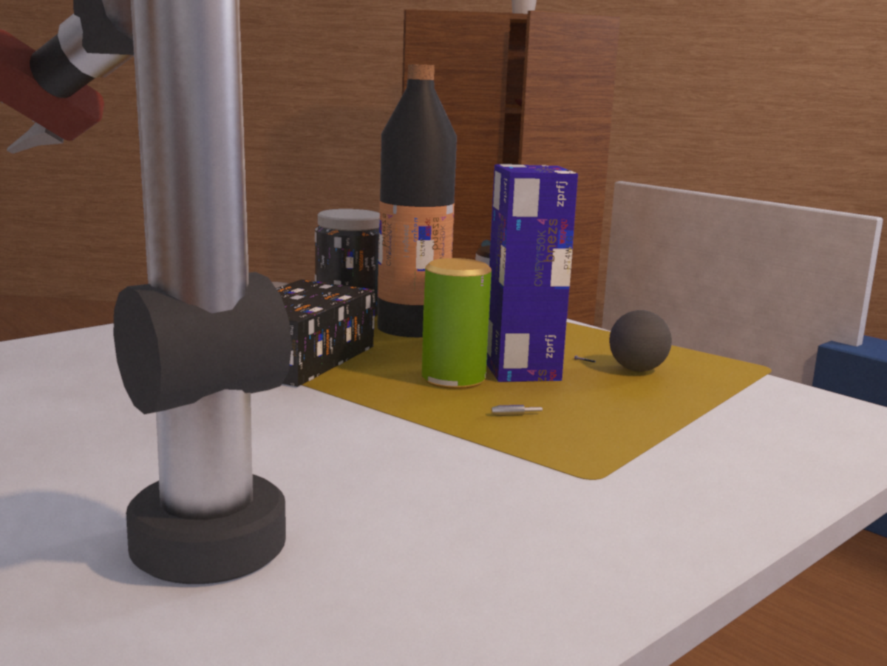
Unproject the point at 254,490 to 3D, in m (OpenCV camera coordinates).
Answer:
(-0.127, 0.106, 0.634)

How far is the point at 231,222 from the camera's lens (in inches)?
21.86

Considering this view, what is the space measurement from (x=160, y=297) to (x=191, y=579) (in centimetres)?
17.5

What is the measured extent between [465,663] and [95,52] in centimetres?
61.6

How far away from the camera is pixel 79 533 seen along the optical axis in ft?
2.099

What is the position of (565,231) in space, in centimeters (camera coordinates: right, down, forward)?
(12.2, -10.1, 94.1)

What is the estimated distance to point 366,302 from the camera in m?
1.043

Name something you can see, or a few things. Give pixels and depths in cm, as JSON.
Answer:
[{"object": "plug", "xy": [512, 410], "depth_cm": 87.8}, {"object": "box", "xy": [530, 271], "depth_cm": 94.6}]

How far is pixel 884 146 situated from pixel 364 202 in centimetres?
207.2

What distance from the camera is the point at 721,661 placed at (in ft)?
5.891

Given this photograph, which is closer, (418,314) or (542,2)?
(418,314)

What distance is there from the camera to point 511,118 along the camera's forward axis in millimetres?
2727

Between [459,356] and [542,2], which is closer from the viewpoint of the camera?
[459,356]

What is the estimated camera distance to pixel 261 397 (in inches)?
35.69

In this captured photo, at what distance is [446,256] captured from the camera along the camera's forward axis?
3.655 feet

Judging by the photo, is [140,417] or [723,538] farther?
[140,417]

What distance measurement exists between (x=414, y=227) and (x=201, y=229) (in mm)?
552

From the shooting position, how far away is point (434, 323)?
36.72 inches
